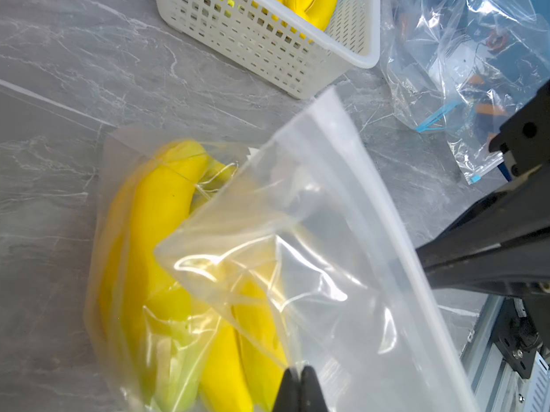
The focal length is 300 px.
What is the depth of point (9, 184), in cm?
21.0
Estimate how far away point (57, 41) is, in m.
0.267
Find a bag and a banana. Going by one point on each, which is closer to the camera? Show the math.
Bag: pixel (467, 62), depth ≈ 46.4 cm
Banana: pixel (227, 399), depth ≈ 15.6 cm
Depths: 15.6 < 46.4
Closer: banana
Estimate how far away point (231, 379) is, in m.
0.156
